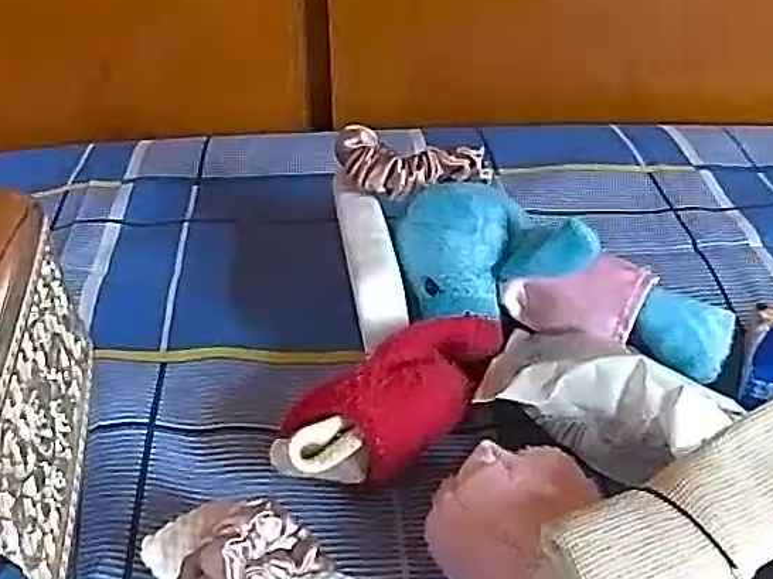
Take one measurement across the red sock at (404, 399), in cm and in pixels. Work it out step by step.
Real size ≈ 3.8 cm
Edge pixels: (372, 352), (433, 442)
Size in the image = sqrt((433 - 372)^2 + (442 - 352)^2) = 109 px
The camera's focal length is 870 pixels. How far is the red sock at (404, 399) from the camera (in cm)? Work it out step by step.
Depth = focal length * real size / size in the image = 870 * 3.8 / 109 = 30.3 cm
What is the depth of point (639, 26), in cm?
56.0
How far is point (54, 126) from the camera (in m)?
0.56
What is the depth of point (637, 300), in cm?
34.1
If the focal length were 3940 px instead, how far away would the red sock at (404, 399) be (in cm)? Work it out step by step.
Depth = focal length * real size / size in the image = 3940 * 3.8 / 109 = 137.4 cm
